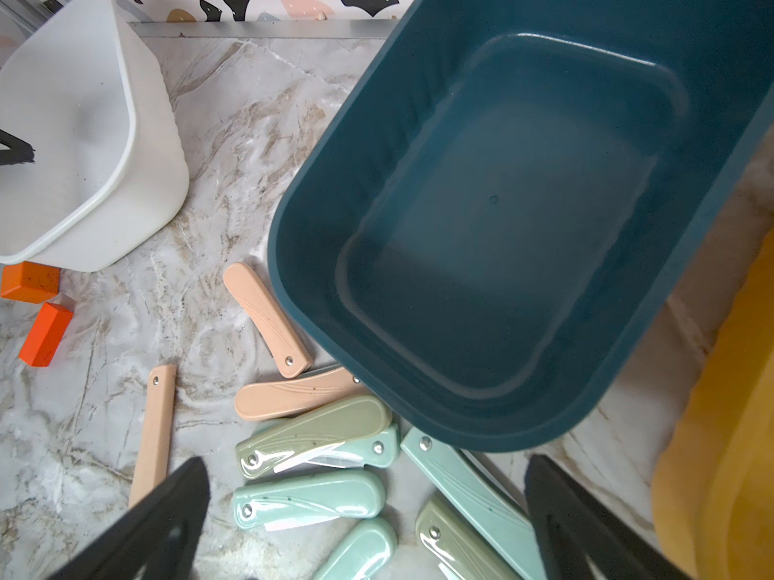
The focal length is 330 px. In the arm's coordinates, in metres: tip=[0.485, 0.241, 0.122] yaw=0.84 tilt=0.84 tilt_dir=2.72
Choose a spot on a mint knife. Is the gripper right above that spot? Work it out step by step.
Mint knife: at (493, 514)
Going straight down, the gripper lands at: (424, 442)
Gap right in the image ≈ 0.032 m
Gap up in the image ≈ -0.029 m
Image right, in the arm's axes = (cos(yaw), sin(yaw)) = (cos(0.84), sin(0.84)) = (0.667, 0.745)
Image up, in the arm's axes = (-sin(yaw), cos(yaw)) = (-0.745, 0.667)
Move = gap right · image right + gap up · image up = 0.032 · (0.667, 0.745) + (-0.029) · (-0.745, 0.667) = (0.043, 0.004) m
New position = tip + move = (0.485, 0.241) + (0.043, 0.004) = (0.528, 0.245) m
Distance to move = √(0.043² + 0.004²) = 0.043 m
Lined up (within 0.02 m)? 0.043 ≥ 0.02, so no
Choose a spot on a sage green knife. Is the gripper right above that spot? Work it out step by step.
Sage green knife: at (358, 417)
Going straight down, the gripper lands at: (424, 442)
Gap right in the image ≈ -0.035 m
Gap up in the image ≈ 0.012 m
Image right, in the arm's axes = (cos(yaw), sin(yaw)) = (cos(0.84), sin(0.84)) = (0.667, 0.745)
Image up, in the arm's axes = (-sin(yaw), cos(yaw)) = (-0.745, 0.667)
Move = gap right · image right + gap up · image up = -0.035 · (0.667, 0.745) + 0.012 · (-0.745, 0.667) = (-0.032, -0.018) m
New position = tip + move = (0.485, 0.241) + (-0.032, -0.018) = (0.453, 0.223) m
Distance to move = √((-0.032)² + (-0.018)²) = 0.037 m
Lined up (within 0.02 m)? 0.037 ≥ 0.02, so no
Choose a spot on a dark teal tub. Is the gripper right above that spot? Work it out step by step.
Dark teal tub: at (509, 190)
Going straight down, the gripper lands at: (424, 442)
Gap right in the image ≈ 0.058 m
Gap up in the image ≈ 0.136 m
Image right, in the arm's axes = (cos(yaw), sin(yaw)) = (cos(0.84), sin(0.84)) = (0.667, 0.745)
Image up, in the arm's axes = (-sin(yaw), cos(yaw)) = (-0.745, 0.667)
Move = gap right · image right + gap up · image up = 0.058 · (0.667, 0.745) + 0.136 · (-0.745, 0.667) = (-0.063, 0.134) m
New position = tip + move = (0.485, 0.241) + (-0.063, 0.134) = (0.422, 0.375) m
Distance to move = √((-0.063)² + 0.134²) = 0.148 m
Lined up (within 0.02 m)? 0.148 ≥ 0.02, so no
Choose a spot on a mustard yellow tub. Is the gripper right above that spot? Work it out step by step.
Mustard yellow tub: at (722, 534)
Going straight down, the gripper lands at: (424, 442)
Gap right in the image ≈ 0.095 m
Gap up in the image ≈ -0.014 m
Image right, in the arm's axes = (cos(yaw), sin(yaw)) = (cos(0.84), sin(0.84)) = (0.667, 0.745)
Image up, in the arm's axes = (-sin(yaw), cos(yaw)) = (-0.745, 0.667)
Move = gap right · image right + gap up · image up = 0.095 · (0.667, 0.745) + (-0.014) · (-0.745, 0.667) = (0.074, 0.061) m
New position = tip + move = (0.485, 0.241) + (0.074, 0.061) = (0.559, 0.302) m
Distance to move = √(0.074² + 0.061²) = 0.096 m
Lined up (within 0.02 m)? 0.096 ≥ 0.02, so no
